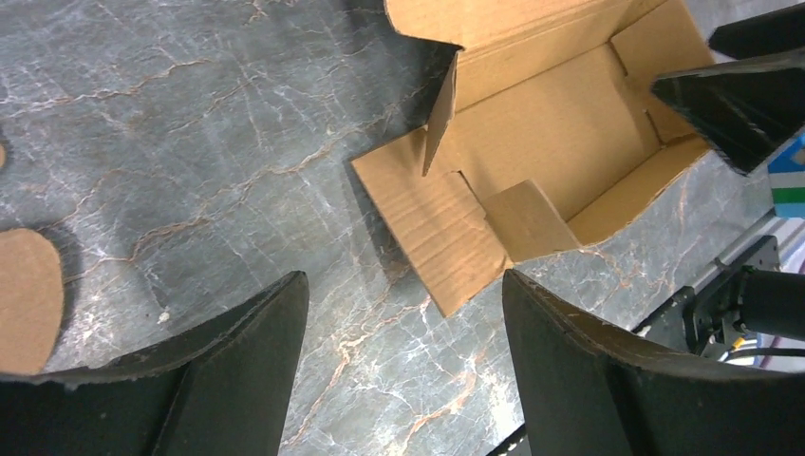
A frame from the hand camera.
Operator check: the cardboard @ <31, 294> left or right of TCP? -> Left
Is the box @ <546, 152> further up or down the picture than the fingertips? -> Up
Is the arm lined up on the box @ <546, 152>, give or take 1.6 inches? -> No
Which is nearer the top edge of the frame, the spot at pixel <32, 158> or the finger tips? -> The spot at pixel <32, 158>
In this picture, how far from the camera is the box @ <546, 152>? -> 10.0 inches
